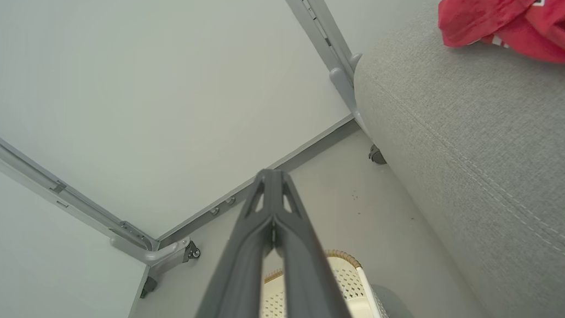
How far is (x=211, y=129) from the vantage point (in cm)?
85.0

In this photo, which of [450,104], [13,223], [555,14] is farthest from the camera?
[13,223]

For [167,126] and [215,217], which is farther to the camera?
[215,217]

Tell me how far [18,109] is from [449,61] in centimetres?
108.0

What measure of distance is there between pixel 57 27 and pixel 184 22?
33.3 cm

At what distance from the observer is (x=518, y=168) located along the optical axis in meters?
0.214

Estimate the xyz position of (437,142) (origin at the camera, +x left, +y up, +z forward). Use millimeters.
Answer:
(-161, 17, 290)

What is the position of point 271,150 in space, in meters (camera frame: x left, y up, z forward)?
(0.038, 0.029, 0.919)

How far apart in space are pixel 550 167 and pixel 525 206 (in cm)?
3.2

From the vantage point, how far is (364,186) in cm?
73.7

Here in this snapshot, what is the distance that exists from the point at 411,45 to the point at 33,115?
40.01 inches

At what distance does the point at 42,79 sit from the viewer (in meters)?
0.703

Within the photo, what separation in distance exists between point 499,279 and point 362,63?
1.272 feet

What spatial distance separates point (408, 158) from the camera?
1.139 ft

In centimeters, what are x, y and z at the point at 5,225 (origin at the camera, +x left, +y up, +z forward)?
(75.8, -18.2, 66.1)

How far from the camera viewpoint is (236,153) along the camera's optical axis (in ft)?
2.985

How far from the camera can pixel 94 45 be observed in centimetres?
67.5

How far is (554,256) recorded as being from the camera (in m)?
0.185

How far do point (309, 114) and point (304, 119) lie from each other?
0.073 feet

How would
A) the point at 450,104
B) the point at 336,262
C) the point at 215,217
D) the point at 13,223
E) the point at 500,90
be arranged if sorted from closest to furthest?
the point at 500,90, the point at 450,104, the point at 336,262, the point at 13,223, the point at 215,217

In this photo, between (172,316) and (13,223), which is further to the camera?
(172,316)

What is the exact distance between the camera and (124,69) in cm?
71.9

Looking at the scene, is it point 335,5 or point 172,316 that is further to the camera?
point 172,316
